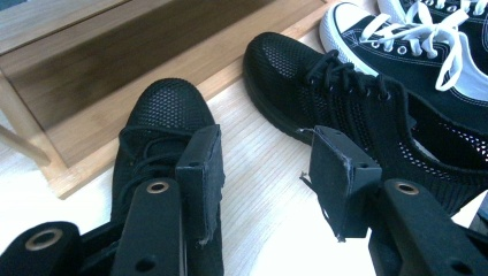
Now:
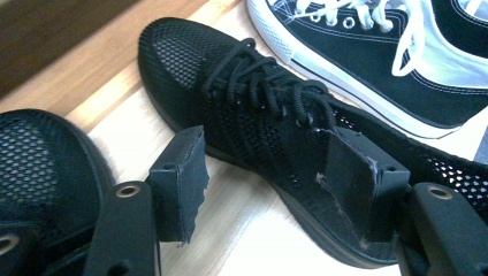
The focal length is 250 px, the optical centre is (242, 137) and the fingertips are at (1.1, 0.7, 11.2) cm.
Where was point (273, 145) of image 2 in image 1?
[356, 116]
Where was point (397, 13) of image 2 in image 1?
[442, 45]
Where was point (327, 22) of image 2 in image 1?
[384, 48]
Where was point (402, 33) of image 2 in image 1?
[444, 59]
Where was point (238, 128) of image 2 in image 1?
[329, 105]
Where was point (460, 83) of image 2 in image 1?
out of view
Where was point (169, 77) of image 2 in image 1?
[274, 70]
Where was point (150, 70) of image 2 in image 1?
[258, 65]
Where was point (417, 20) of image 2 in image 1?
[457, 50]
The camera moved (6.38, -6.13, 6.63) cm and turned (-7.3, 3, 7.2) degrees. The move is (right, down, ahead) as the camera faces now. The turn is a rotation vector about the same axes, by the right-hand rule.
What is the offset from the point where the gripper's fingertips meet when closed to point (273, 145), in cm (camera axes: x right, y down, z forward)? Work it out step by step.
In image 1: (356, 116)
Lens distortion: small
Corrected for the turn = (356, 116) rotated by (7.3, -3, -7.2) degrees = (337, 71)
Disparity in y = 71 - 145 = -74 px
Pixels from centre = 71 - 137 = -66 px
Depth = (focal length * move down - pixels from centre * move ahead) / disparity = (250 * (-6.13) - (-66) * 6.63) / (-74) = (-1532.5 - (-437.58)) / (-74) = -1094.92 / (-74) = 14.8 cm
Right of the camera = (x - centre x) * depth / focal length = (273 - 242) * 14.8 / 250 = 1.8 cm
Down from the camera = (y - centre y) * depth / focal length = (145 - 137) * 14.8 / 250 = 0.5 cm
From the fingertips = (right, down, depth) - fingertips = (1.8, 0.5, 14.8) - (1.1, 0.7, 11.2) = (0.7, -0.2, 3.6) cm
If I closed now, would that point be between the fingertips? no
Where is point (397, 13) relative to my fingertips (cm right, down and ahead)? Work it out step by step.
In image 1: (442, 45)
Lens distortion: small
Corrected for the turn = (442, 45) rotated by (7.3, -3, -7.2) degrees = (418, -13)
Disparity in y = -13 - 13 = -26 px
Pixels from centre = -13 - 137 = -150 px
Depth = (focal length * move down - pixels from centre * move ahead) / disparity = (250 * (-6.13) - (-150) * 6.63) / (-26) = (-1532.5 - (-994.5)) / (-26) = -538 / (-26) = 20.7 cm
Right of the camera ~ 13.0 cm
Down from the camera ~ -10.5 cm
From the fingertips = (right, down, depth) - fingertips = (13.0, -10.5, 20.7) - (1.1, 0.7, 11.2) = (11.9, -11.2, 9.5) cm
If I closed now, would that point be between the fingertips? no
